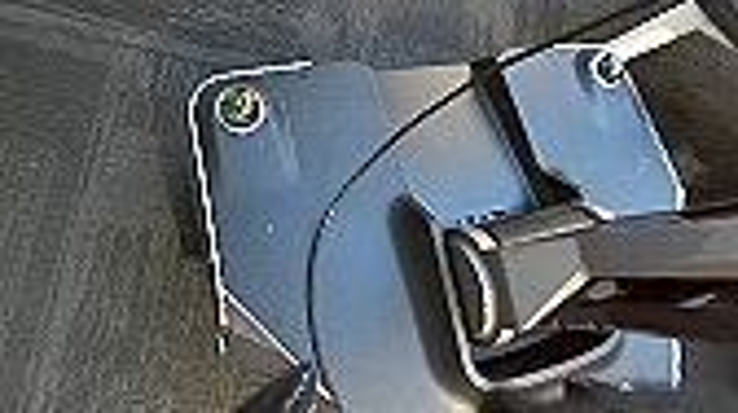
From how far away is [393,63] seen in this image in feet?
2.617

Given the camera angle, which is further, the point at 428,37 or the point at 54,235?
the point at 428,37

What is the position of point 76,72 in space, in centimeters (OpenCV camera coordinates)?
(-47.1, -23.8, 64.2)

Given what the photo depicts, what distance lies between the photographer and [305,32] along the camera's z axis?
0.755m

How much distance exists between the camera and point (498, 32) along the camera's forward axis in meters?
0.868

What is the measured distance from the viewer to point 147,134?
0.658 m

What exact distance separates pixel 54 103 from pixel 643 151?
906 millimetres

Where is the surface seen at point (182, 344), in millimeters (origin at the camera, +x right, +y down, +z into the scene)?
(-292, 205, 631)

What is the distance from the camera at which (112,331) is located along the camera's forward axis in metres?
0.608

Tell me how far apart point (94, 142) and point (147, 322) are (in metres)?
0.304

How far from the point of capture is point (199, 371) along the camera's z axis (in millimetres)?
633

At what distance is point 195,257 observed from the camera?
0.651m

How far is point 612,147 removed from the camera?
557 millimetres

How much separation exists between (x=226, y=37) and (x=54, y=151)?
34.1 cm

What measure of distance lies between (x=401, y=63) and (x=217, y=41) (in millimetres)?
355

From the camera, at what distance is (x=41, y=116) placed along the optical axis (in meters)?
0.621

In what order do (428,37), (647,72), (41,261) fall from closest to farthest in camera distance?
(41,261), (428,37), (647,72)

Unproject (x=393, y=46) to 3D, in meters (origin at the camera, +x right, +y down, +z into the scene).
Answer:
(0.060, -0.348, 0.799)

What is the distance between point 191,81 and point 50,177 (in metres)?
0.269

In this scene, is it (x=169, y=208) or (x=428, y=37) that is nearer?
(x=169, y=208)

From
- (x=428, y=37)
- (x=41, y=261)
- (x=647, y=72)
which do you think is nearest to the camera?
(x=41, y=261)

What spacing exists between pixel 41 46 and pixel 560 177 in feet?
2.696

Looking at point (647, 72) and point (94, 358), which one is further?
point (647, 72)
